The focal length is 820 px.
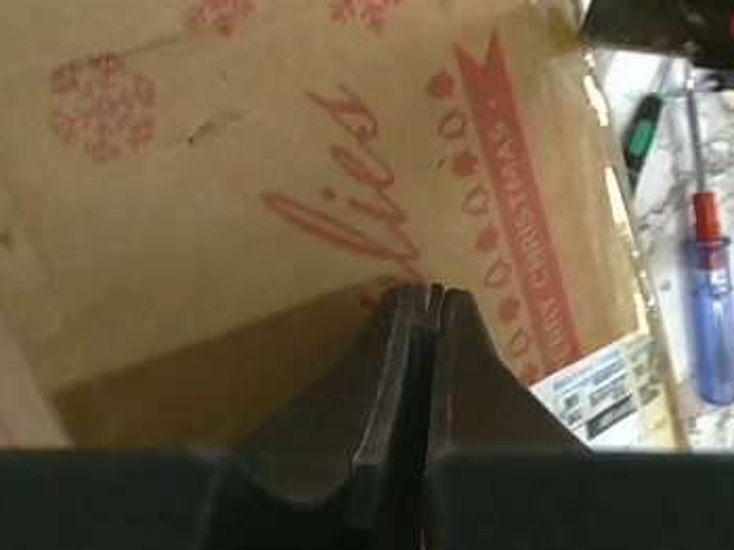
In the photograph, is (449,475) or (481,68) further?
(481,68)

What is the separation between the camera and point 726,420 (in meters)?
0.474

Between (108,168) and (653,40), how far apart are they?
0.116 metres

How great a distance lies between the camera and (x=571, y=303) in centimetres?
18.9

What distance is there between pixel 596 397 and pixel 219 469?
0.568ft

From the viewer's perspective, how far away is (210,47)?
132mm

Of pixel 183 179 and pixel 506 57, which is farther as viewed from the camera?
pixel 506 57

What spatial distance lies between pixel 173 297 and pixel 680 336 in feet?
1.200

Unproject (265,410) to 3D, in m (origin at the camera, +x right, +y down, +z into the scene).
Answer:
(-0.017, 0.022, 0.143)

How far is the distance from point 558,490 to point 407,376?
69mm

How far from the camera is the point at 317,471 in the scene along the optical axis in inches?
2.85

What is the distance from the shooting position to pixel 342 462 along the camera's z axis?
74mm

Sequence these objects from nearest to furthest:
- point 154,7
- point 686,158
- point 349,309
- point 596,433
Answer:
point 154,7 → point 349,309 → point 596,433 → point 686,158

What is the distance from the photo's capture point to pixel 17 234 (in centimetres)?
11.9

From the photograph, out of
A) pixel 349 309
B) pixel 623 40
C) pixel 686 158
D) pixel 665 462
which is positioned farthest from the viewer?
pixel 686 158

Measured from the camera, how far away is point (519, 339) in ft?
0.589

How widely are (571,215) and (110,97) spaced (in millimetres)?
106

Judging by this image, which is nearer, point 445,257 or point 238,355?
point 238,355

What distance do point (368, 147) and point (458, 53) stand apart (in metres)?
0.030

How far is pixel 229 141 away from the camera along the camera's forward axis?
136mm

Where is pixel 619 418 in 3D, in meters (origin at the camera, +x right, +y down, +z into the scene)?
(0.063, 0.036, 0.204)

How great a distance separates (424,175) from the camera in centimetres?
16.0

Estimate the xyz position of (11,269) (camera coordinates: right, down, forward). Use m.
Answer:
(-0.048, -0.001, 0.118)
